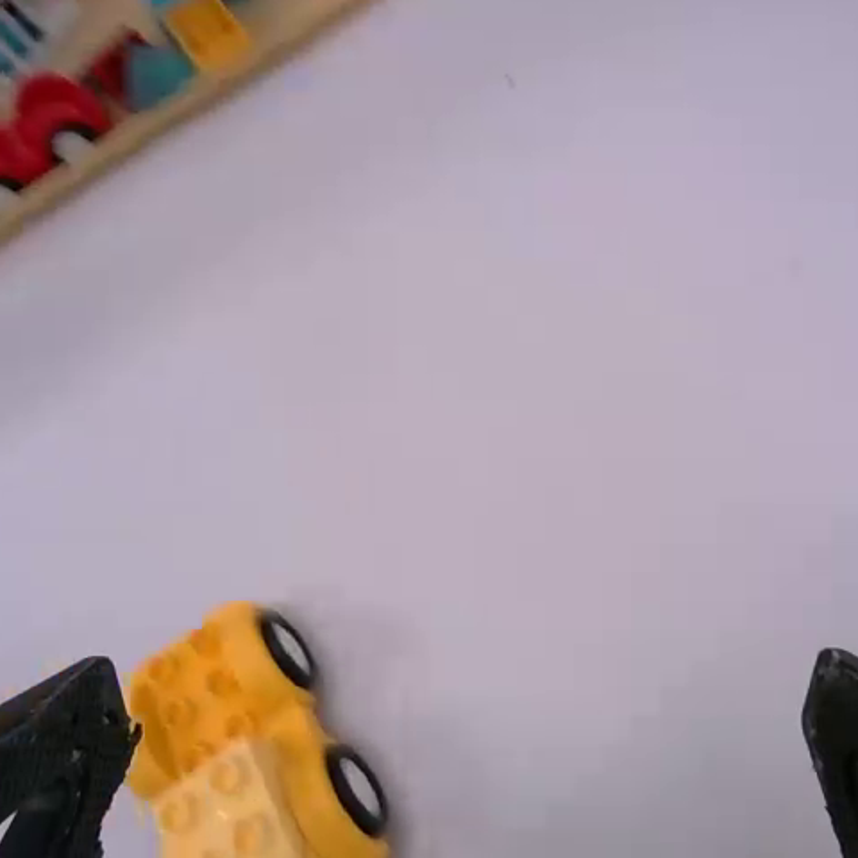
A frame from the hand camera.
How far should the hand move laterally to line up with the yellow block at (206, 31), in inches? 5.5 inches to the left
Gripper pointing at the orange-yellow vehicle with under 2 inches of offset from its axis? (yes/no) no
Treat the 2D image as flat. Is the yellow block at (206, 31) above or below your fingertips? above
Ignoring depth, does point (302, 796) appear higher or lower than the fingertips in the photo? lower
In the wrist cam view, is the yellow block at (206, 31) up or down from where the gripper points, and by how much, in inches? 4.2 inches up
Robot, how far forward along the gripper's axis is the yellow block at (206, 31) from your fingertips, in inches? 14.3 inches
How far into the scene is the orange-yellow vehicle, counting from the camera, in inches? 7.1 inches
